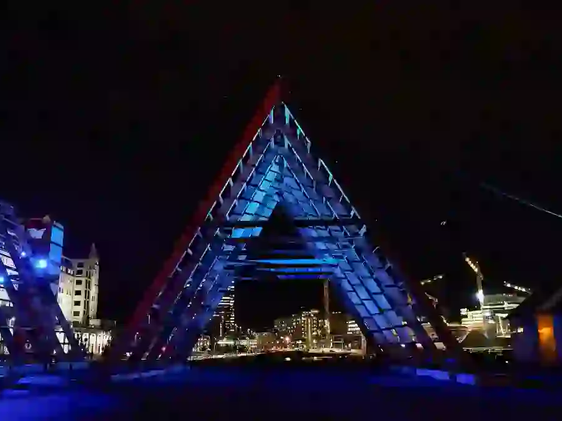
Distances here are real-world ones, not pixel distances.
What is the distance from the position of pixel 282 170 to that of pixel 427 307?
31.1ft

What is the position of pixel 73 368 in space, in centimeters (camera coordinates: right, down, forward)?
(-957, 729, 2363)

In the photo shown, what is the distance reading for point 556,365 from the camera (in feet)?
107

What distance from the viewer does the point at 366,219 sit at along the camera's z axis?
68.6 feet

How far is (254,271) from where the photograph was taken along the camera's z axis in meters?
32.0

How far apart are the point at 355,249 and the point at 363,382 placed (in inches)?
217

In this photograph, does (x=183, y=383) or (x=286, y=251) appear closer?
(x=183, y=383)

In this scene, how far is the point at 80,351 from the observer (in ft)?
82.0

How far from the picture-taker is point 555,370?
2731 centimetres

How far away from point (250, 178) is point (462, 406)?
14147mm

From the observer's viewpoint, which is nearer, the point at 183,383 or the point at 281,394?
the point at 281,394

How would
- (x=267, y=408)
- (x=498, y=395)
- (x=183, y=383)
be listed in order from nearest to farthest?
(x=267, y=408) → (x=498, y=395) → (x=183, y=383)

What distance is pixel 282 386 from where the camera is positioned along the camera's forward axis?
18.5 meters

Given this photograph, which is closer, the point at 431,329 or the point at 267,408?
the point at 267,408

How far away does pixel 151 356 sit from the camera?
1061 inches

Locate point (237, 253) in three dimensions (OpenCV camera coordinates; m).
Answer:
(-2.21, 2.17, 26.43)

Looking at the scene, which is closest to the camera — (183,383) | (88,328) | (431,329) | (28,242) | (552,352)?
(183,383)

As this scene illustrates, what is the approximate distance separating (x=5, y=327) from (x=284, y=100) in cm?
1402

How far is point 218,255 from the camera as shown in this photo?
25.2 meters

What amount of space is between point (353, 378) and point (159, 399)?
38.7ft

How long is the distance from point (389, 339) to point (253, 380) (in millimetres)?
10090

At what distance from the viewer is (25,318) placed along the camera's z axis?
21.0 metres

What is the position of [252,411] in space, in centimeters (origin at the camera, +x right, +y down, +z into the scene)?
(-60, 422, 1093)
